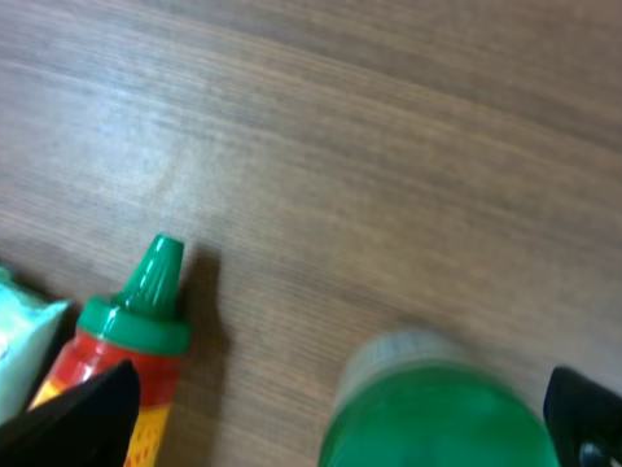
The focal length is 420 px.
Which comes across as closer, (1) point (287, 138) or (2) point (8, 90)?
(1) point (287, 138)

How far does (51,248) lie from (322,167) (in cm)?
13.3

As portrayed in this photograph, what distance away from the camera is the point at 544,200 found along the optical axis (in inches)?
6.97

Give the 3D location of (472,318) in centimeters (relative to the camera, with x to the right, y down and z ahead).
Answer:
(7.0, 3.7, 17.8)

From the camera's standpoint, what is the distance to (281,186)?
19.3 cm

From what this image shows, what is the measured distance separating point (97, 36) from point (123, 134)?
5.1 centimetres

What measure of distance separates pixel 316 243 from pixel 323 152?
4.1 centimetres

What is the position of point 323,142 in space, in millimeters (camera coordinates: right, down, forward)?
(6, -42, 192)

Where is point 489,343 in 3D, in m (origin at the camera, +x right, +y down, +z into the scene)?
(0.077, 0.048, 0.177)

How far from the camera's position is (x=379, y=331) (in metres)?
0.18

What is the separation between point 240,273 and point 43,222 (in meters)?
0.10

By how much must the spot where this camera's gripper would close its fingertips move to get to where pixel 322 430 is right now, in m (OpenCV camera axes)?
(-0.002, 0.052, 0.089)

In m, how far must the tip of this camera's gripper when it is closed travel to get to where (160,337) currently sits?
0.09

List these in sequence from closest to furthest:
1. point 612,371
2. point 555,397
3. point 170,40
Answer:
point 555,397, point 612,371, point 170,40

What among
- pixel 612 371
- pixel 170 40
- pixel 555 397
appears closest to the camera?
pixel 555 397

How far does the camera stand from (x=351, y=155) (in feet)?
0.62

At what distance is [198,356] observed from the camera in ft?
0.64

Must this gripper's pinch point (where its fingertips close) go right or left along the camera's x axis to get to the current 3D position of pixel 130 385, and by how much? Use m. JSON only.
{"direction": "left", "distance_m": 0.047}

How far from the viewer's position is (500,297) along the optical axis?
177 mm

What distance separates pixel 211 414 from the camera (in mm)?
191

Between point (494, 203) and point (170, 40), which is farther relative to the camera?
point (170, 40)

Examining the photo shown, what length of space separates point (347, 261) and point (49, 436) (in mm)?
132

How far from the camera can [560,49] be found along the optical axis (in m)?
0.18

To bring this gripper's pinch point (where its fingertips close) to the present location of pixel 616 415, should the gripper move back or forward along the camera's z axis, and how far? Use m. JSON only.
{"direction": "back", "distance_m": 0.027}

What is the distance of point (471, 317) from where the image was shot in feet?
0.58
